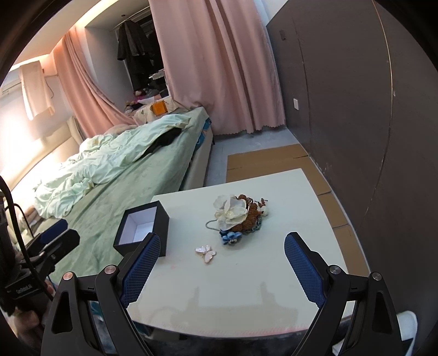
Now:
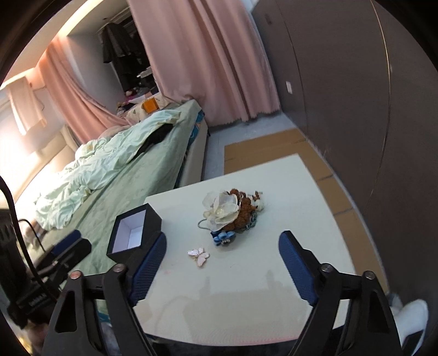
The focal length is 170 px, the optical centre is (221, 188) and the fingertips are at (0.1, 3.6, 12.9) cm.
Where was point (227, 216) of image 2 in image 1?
[237, 217]
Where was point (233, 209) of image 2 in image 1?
[242, 212]
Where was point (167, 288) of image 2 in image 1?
[172, 282]
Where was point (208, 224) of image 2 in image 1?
[216, 225]
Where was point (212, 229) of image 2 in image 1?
[220, 228]
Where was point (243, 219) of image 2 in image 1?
[250, 222]
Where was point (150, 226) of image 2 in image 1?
[159, 222]
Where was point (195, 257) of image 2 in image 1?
[202, 254]
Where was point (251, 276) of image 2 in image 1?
[255, 274]
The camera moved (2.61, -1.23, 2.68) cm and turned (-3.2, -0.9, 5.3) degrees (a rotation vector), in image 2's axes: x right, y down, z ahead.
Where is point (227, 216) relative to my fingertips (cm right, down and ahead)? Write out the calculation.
In image 1: (237, 217)
Lens distortion: small
With the camera's turn undone = (237, 217) rotated by (3.2, 0.9, -5.3) degrees = (242, 206)
Disparity in x = 242 - 227 = 15 px
Pixels from centre = 242 - 221 = 21 px
Depth = (focal length · move right - pixels from centre · move ahead) / disparity = (170 · 2.61 - 21 · 2.68) / 15 = (443.7 - 56.28) / 15 = 387.42 / 15 = 25.8 cm
Right of the camera = (x - centre x) · depth / focal length = (227 - 221) · 25.8 / 170 = 0.9 cm
Down from the camera = (y - centre y) · depth / focal length = (216 - 188) · 25.8 / 170 = 4.2 cm
Offset = (right, down, depth) - fingertips = (0.9, 4.2, 25.8) - (0.1, 3.6, 12.9) = (0.8, 0.6, 12.9) cm
Between the fingers? no
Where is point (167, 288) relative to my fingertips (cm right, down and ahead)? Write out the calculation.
In image 1: (172, 282)
Lens distortion: too large to triangulate
Depth ≈ 24.8 cm
Right of the camera ≈ -9.5 cm
Down from the camera ≈ 17.4 cm
Offset = (right, down, depth) - fingertips = (-9.5, 17.4, 24.8) - (0.1, 3.6, 12.9) = (-9.6, 13.8, 11.9) cm
Between the fingers? no
